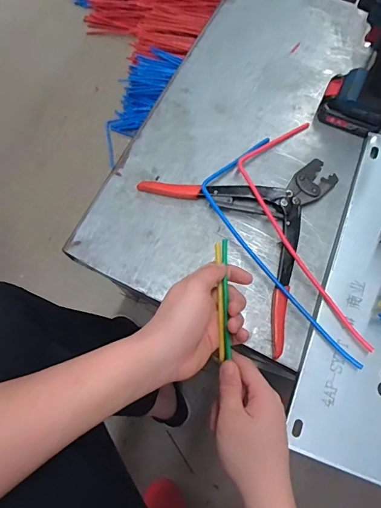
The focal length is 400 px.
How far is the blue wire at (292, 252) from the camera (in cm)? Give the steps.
Opposite edges: (303, 123), (359, 369)
Physical size across the line of sight ≈ 32.4 cm
Apparent size = √((359 − 303)² + (369 − 123)²) = 252 px
Depth = focal length × physical size / apparent size = 400 × 32.4 / 252 = 51.4 cm
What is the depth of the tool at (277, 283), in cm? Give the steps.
Opposite edges: (140, 182), (350, 356)
Physical size across the line of sight ≈ 36.5 cm
Apparent size = √((350 − 140)² + (356 − 182)²) = 273 px
Depth = focal length × physical size / apparent size = 400 × 36.5 / 273 = 53.5 cm
